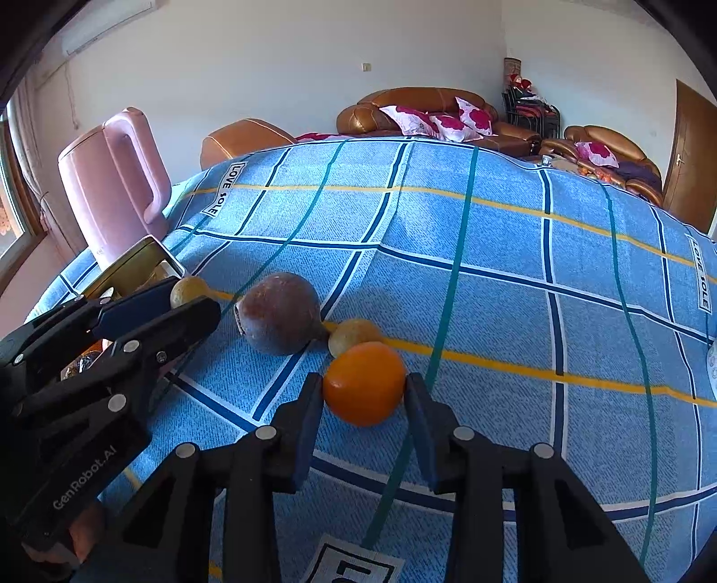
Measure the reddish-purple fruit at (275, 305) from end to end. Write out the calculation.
Real size ≈ 4.4 cm
Edge pixels: (265, 277), (293, 353)
Apparent size = √((293 - 265)² + (353 - 277)²) = 81 px
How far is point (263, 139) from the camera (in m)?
0.910
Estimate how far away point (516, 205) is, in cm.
21.0
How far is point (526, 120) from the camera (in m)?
2.365
